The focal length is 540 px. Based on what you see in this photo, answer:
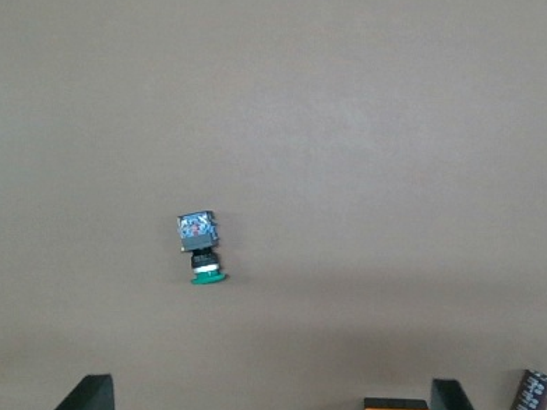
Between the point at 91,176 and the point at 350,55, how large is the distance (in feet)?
1.081

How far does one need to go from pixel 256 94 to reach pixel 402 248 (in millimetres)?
240

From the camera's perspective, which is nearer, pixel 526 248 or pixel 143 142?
pixel 526 248

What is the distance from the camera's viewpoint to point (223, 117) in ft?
2.031

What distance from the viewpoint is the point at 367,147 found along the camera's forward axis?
59.9 cm

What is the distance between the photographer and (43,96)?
2.120ft

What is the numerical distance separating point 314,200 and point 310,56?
0.162m

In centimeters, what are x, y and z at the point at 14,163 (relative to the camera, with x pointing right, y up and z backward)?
(-30.3, 4.9, -65.4)

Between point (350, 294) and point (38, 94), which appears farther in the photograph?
point (38, 94)

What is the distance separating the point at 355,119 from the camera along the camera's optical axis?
60.0 centimetres

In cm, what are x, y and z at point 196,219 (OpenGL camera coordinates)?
(-8.4, -1.6, -60.0)

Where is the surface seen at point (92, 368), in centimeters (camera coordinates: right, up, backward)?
(-21.1, -19.2, -65.0)

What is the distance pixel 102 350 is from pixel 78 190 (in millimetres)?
189

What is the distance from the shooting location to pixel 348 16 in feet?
1.958

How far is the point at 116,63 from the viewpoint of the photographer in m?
0.633

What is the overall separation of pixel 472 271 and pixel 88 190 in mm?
448

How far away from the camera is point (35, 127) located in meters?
0.649

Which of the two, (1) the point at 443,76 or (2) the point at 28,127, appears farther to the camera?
(2) the point at 28,127

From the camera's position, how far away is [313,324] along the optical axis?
614mm

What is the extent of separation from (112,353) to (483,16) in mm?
572

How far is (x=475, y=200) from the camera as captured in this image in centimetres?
58.5
